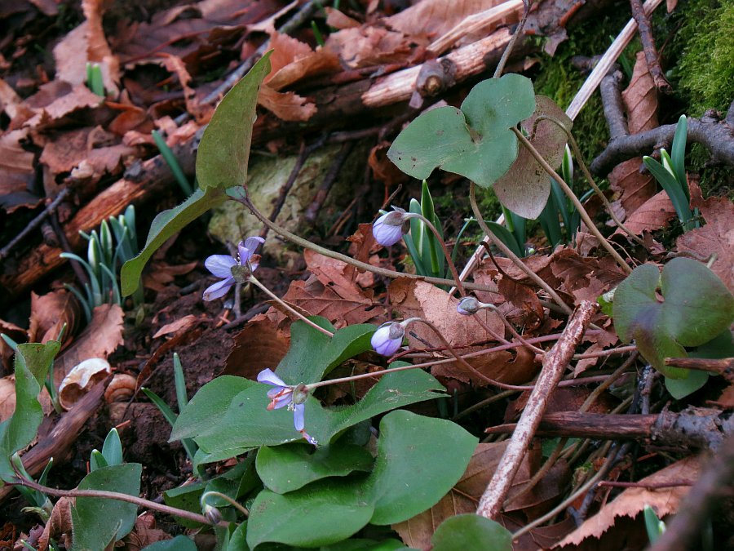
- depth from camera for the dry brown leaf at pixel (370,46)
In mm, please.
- Looks like 578 millimeters.
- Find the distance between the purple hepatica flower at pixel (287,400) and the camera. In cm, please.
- 31.5 centimeters or so.
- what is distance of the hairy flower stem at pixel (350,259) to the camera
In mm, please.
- The camera is 360 millimeters from the hairy flower stem at pixel (350,259).
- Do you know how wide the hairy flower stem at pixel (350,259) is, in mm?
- My estimate is 2 millimeters.
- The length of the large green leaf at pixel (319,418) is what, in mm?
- It comes to about 87 millimeters.
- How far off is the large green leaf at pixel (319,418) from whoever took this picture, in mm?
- Estimated at 321 millimeters.
